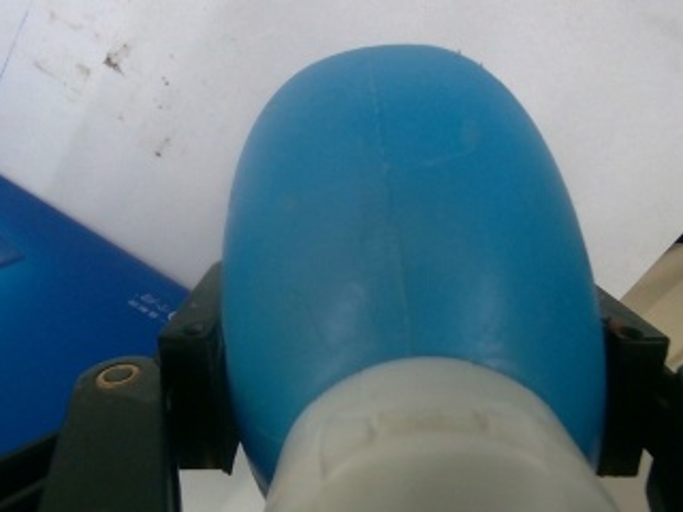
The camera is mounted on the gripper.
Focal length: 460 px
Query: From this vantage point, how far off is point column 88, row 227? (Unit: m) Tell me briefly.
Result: Estimated at 0.219 meters.
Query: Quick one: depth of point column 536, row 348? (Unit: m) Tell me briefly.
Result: 0.067 meters, roughly.
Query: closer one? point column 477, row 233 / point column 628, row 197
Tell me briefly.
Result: Closer: point column 477, row 233
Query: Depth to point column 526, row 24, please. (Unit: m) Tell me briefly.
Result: About 0.187 meters from the camera.
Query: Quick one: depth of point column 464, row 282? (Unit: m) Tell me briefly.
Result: Maybe 0.067 meters.
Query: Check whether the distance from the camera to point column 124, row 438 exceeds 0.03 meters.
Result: Yes
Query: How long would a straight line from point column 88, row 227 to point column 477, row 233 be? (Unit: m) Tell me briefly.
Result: About 0.205 meters, straight-line.
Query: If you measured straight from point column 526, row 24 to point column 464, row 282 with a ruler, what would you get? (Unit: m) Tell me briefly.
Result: About 0.165 meters apart.
